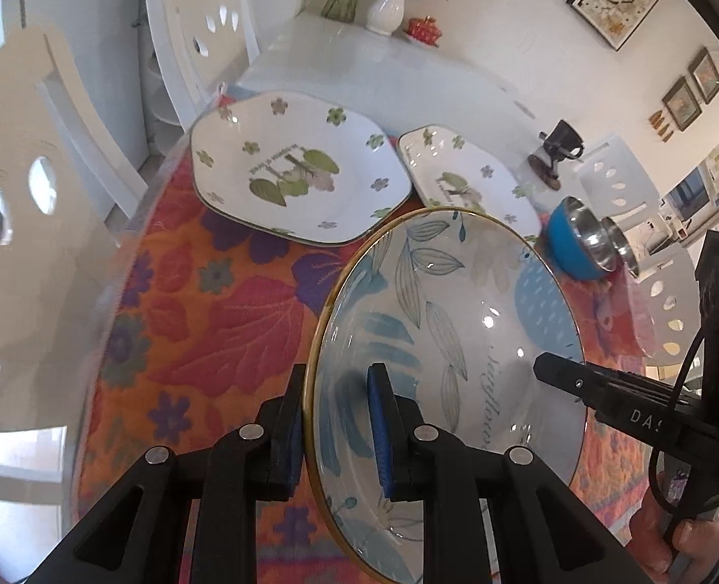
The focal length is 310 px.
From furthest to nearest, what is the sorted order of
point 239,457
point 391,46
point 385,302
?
point 391,46, point 385,302, point 239,457

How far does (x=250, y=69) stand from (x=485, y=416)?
0.487 m

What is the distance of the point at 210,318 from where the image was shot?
18.4cm

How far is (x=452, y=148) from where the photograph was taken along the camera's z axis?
13.79 inches

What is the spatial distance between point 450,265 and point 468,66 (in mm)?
938

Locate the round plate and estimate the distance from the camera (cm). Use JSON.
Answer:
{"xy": [449, 320], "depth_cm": 16.0}

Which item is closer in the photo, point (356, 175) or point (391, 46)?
point (356, 175)

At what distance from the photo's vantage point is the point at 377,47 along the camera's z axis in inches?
21.30

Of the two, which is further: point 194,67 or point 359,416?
point 194,67

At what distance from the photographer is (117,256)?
180 mm

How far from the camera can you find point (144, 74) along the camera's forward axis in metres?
0.671

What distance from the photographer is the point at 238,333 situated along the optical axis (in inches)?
7.38

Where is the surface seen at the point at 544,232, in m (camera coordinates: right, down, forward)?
(0.263, -0.082, 0.382)

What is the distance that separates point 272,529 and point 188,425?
0.081 meters

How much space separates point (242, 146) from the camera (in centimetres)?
24.9

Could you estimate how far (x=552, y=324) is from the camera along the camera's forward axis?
18.6 centimetres

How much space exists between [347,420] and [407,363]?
0.041 metres

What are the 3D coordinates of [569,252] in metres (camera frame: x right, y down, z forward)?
(0.262, -0.048, 0.325)
